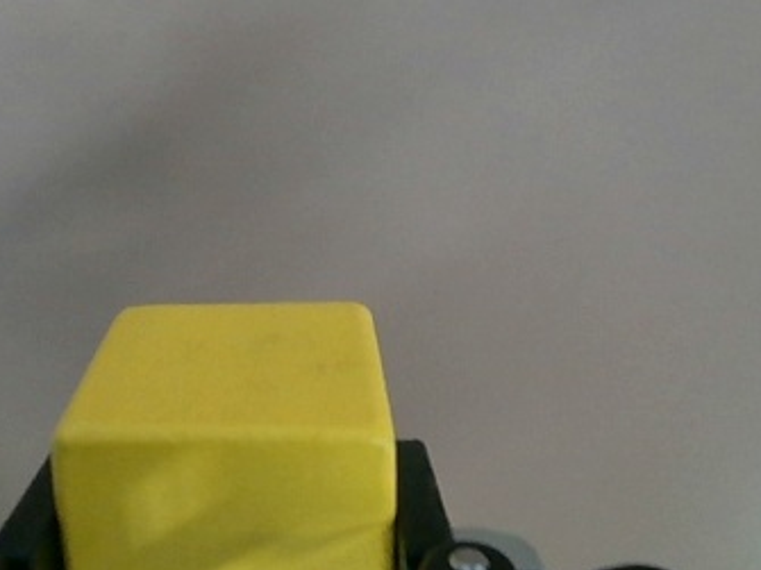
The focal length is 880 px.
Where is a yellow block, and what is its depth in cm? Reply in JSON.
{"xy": [228, 443], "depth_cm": 12.8}
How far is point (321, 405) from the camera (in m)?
0.136
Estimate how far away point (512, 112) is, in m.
0.410
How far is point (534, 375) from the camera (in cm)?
45.1
